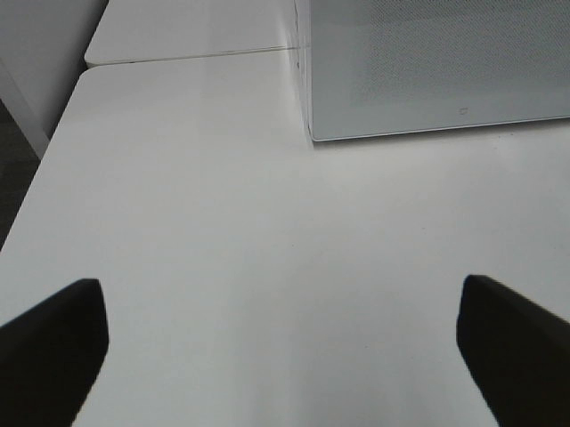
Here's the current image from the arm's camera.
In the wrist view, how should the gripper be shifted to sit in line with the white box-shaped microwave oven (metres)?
Right: 0.110 m; up: 0.035 m.

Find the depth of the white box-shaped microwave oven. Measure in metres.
0.440 m.

